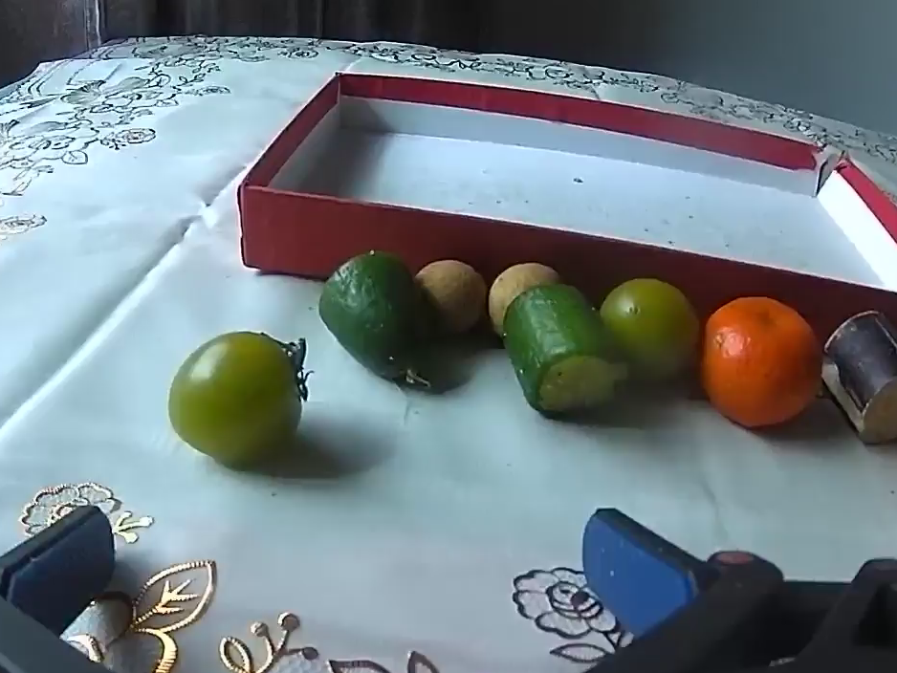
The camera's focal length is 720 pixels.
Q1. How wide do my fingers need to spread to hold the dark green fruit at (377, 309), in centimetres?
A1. I'd say 4cm.

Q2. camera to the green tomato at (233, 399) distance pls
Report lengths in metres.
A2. The green tomato at (233, 399) sits about 0.17m away.

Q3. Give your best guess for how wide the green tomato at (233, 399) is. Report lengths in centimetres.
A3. Around 3cm across.

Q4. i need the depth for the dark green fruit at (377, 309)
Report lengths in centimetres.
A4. Maybe 21cm.

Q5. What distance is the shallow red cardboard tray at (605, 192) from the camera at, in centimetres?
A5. 34cm or so.

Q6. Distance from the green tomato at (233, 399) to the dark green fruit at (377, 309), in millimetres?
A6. I'd say 60mm.

